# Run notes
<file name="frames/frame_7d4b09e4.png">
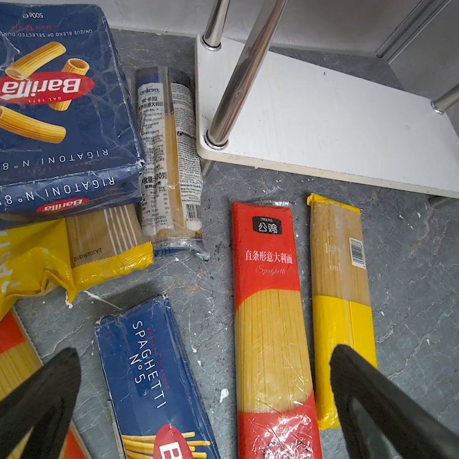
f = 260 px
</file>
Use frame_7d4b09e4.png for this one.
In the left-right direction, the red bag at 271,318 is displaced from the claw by 7.5cm to the right.
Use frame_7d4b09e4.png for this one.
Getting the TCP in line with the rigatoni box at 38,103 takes 14.8cm to the left and 7.0cm up.
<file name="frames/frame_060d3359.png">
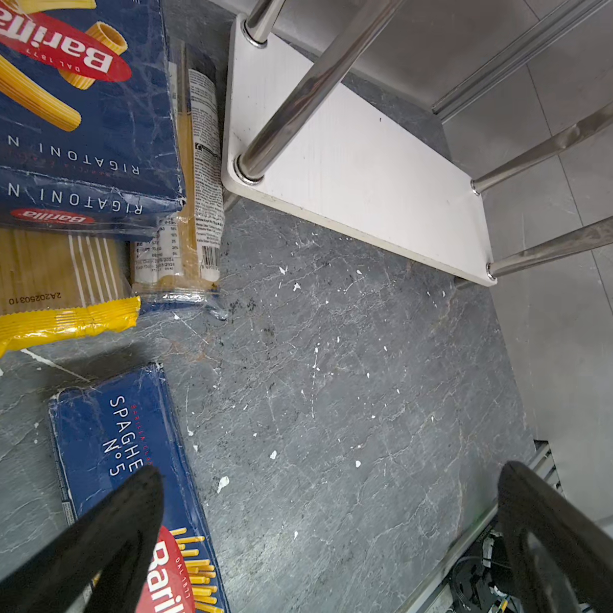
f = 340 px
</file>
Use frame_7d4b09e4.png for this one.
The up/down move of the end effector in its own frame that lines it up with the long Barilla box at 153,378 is 12.9cm down.
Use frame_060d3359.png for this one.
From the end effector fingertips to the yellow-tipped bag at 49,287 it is 23.9cm.
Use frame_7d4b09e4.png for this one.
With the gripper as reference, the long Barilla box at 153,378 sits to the left.
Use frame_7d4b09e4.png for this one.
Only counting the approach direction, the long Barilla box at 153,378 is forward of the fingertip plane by 8.0cm.
